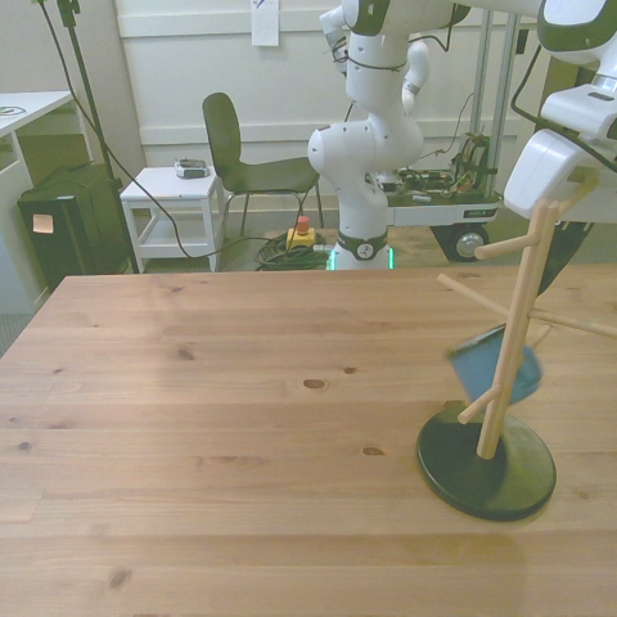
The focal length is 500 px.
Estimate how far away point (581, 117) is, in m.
0.417
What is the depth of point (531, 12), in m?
0.628
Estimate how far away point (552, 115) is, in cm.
43.9
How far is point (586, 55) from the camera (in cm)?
47.8
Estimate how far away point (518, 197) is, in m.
0.456
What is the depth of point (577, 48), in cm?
46.7
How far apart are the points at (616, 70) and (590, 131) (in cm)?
7.3
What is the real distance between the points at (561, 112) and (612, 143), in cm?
5.4
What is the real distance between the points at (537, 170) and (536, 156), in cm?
1.3
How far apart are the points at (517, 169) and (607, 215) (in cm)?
13.2
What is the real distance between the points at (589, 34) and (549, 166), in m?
0.132
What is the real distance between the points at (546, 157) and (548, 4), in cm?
17.4
